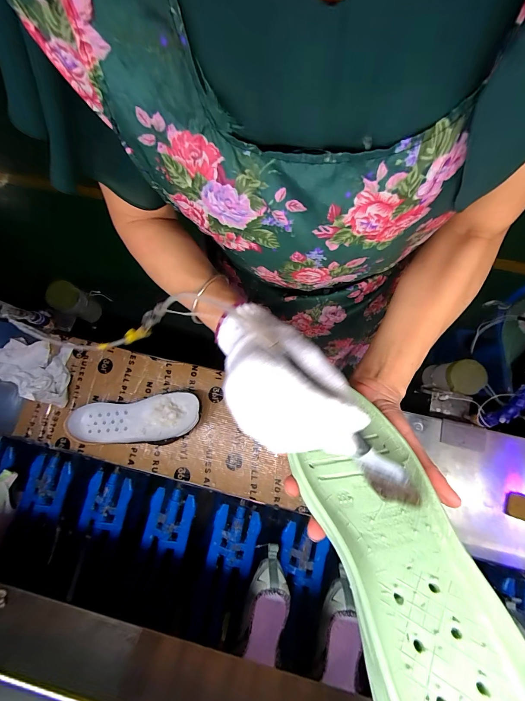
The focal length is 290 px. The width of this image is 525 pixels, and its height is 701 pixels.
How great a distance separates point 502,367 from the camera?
0.841m

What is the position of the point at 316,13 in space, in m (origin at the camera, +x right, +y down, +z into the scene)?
(0.024, -0.153, 0.134)

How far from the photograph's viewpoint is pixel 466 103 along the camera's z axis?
0.148 m

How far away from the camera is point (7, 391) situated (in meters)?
0.661

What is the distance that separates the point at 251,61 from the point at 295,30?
0.024 metres

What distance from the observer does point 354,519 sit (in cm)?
22.5

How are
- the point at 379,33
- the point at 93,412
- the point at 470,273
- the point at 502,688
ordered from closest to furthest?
the point at 379,33 → the point at 502,688 → the point at 470,273 → the point at 93,412

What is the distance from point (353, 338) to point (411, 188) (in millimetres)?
318

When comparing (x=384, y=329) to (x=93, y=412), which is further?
(x=93, y=412)

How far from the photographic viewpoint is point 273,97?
0.523 feet

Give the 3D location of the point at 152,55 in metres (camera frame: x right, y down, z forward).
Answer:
(-0.055, -0.147, 0.147)

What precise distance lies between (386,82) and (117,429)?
2.081 feet

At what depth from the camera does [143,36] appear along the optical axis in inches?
5.57

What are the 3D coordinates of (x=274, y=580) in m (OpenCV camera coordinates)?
(0.020, 0.379, 0.487)

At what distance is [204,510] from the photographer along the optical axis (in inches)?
29.52

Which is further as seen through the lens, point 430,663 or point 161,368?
point 161,368

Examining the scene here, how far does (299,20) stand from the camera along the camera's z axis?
137mm

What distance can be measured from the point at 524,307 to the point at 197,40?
1.041 meters

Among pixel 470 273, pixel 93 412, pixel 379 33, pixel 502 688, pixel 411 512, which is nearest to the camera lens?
pixel 379 33

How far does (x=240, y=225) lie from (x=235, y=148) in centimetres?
5.3

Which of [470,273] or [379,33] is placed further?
[470,273]

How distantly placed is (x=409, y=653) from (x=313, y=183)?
284 millimetres

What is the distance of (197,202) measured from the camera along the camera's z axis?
0.216 m
